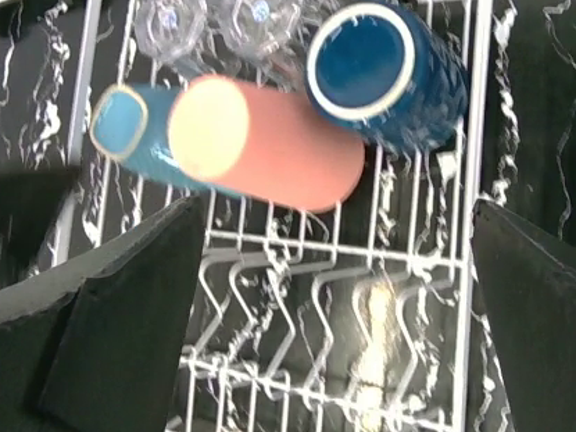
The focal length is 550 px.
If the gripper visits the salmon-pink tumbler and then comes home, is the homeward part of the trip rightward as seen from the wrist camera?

yes

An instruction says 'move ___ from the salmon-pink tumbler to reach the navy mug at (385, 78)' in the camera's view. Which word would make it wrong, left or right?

left

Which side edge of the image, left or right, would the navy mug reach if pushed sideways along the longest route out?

left

